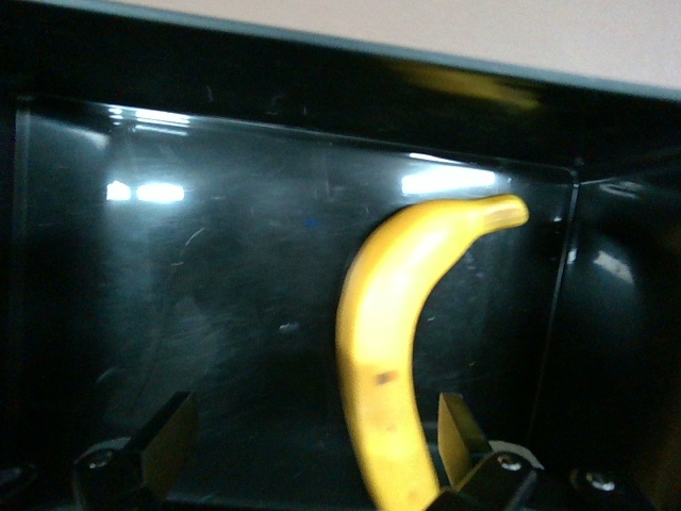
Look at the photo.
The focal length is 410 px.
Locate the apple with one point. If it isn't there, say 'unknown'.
unknown

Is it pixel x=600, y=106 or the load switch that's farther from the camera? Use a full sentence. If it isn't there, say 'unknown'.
unknown

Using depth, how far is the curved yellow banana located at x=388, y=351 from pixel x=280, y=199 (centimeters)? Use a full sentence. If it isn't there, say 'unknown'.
A string stretched from the curved yellow banana located at x=388, y=351 to pixel x=280, y=199 would measure 9.7 cm.

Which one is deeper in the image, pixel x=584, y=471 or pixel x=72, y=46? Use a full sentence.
Of pixel x=72, y=46 and pixel x=584, y=471, the camera is farther from pixel x=72, y=46.

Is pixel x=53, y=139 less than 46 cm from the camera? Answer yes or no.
yes

